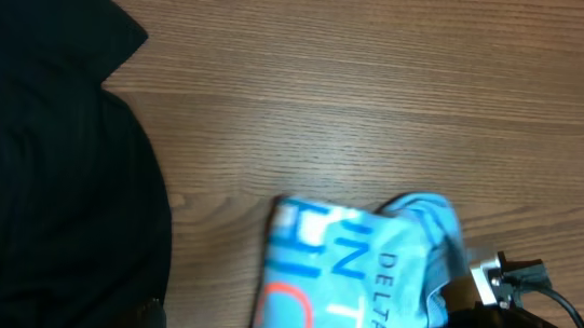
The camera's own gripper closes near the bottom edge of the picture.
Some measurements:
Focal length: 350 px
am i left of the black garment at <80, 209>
No
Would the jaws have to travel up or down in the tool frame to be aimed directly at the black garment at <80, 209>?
To aim directly at the black garment at <80, 209>, the end effector must shift, in its own frame, down.
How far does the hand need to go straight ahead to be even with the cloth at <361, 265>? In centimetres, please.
The along-axis distance from the fingertips to the cloth at <361, 265> works out to 20.2 centimetres.
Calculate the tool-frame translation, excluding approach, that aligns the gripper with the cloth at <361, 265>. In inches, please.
In the gripper's frame, pointing the fingers straight at the cloth at <361, 265> calls for a shift of 1.0 inches right and 5.4 inches down.
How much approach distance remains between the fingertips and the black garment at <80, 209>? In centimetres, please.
Measured along the approach axis, the fingertips are short of the black garment at <80, 209> by 17.6 centimetres.
